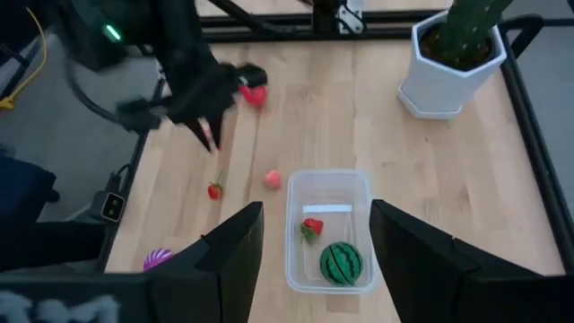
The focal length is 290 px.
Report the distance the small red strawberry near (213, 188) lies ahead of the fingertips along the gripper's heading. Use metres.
0.367 m.
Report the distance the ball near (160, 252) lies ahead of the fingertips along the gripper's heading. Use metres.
0.274 m.
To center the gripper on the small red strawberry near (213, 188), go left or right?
Left, that's it.
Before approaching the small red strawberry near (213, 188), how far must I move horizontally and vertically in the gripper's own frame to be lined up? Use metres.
The gripper should go 0.141 m left and 0.166 m down.
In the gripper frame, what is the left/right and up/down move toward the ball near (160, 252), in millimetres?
In the tool frame, pointing the fingers straight at the ball near (160, 252) calls for a shift of 209 mm left and 230 mm down.
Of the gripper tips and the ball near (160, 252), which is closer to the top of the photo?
The gripper tips are closer to the top edge than the ball near (160, 252).
